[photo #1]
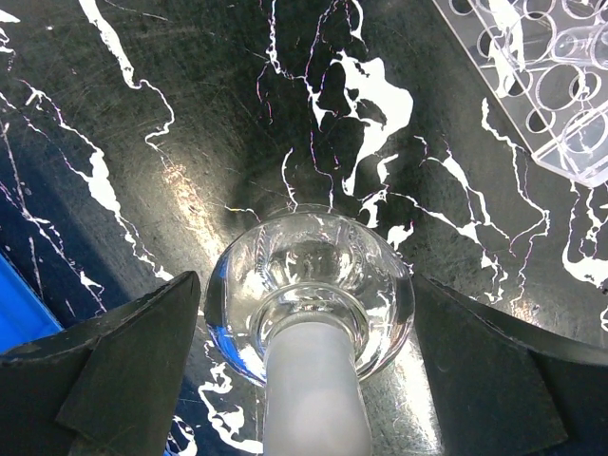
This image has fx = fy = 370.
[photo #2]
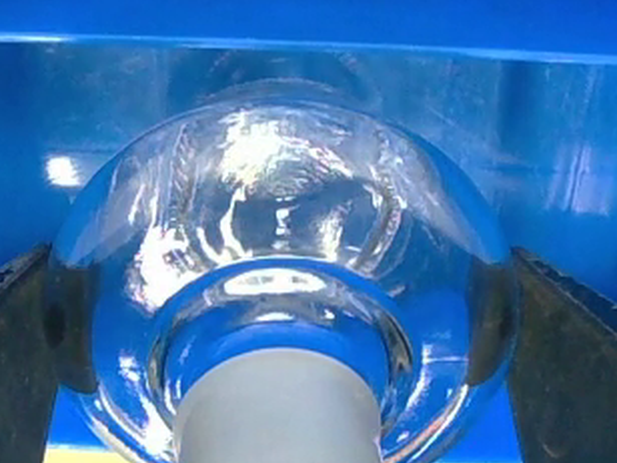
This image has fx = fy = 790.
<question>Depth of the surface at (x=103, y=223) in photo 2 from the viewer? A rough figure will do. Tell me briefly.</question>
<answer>Looks like 12 centimeters.</answer>
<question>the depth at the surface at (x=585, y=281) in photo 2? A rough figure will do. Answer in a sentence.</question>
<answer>That's 21 centimeters.</answer>
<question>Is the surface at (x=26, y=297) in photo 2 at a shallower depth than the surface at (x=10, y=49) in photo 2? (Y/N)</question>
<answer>Y</answer>
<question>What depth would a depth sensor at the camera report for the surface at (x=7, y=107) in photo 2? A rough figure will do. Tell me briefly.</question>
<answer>Maybe 19 centimeters.</answer>
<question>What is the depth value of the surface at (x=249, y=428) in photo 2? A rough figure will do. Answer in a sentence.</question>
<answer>Its depth is about 9 centimeters.</answer>
